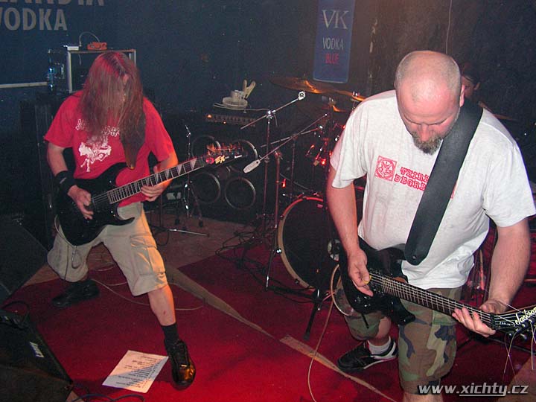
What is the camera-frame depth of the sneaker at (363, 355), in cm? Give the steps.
Edges: (337, 365), (396, 344)
Real size parallel to the image plane ≈ 31.4 cm
Size in pixels = √((396 - 337)² + (365 - 344)²) = 63 px
Focal length ≈ 560 px
Depth = focal length · real size / size in pixels = 560 · 31.4 / 63 = 279.1 cm
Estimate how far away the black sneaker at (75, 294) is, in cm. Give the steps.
Edges: (51, 300), (98, 287)
Real size parallel to the image plane ≈ 27.8 cm
Size in pixels = √((98 - 51)² + (300 - 287)²) = 49 px
Depth = focal length · real size / size in pixels = 560 · 27.8 / 49 = 317.7 cm
